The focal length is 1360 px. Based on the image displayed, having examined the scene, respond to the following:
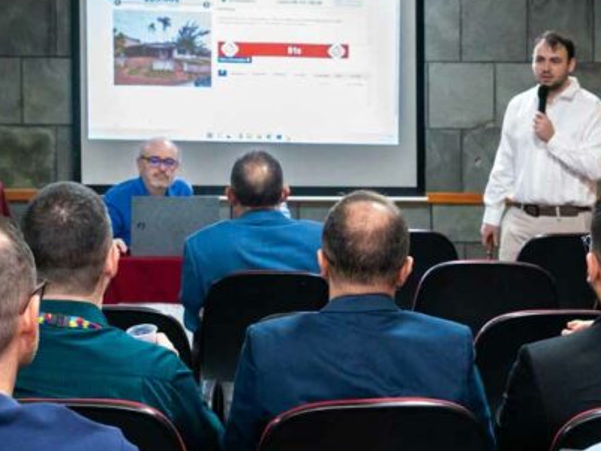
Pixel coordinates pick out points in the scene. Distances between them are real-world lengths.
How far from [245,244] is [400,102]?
12.9 feet

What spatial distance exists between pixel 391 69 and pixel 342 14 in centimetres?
45

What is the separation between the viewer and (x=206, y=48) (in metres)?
8.27

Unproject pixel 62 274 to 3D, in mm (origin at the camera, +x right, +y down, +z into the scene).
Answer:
(-492, 102, 2829)

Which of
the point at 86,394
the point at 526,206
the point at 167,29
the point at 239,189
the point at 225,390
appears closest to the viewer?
the point at 86,394

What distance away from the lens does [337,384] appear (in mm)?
2727

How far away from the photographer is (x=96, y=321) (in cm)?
273

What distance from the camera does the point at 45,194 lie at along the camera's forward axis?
300cm

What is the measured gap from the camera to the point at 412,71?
837cm

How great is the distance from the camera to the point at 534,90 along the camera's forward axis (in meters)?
6.68

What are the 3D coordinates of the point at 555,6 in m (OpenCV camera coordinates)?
(1.58, -1.36, 8.37)

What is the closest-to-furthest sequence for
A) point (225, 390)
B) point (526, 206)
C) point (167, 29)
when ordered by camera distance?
point (225, 390) → point (526, 206) → point (167, 29)

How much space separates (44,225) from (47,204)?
74 millimetres

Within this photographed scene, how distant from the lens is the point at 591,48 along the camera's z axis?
8387 mm

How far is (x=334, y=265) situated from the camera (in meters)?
2.97

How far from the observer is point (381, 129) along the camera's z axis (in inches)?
329

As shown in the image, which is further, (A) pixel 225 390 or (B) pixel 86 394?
(A) pixel 225 390

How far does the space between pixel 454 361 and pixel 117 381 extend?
68 cm

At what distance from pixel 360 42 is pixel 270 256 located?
12.7 feet

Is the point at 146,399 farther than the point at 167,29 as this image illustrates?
No

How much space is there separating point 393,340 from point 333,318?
0.14 meters

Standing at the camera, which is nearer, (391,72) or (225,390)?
(225,390)

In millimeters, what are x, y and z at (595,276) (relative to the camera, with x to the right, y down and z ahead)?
(645, 111, 2939)
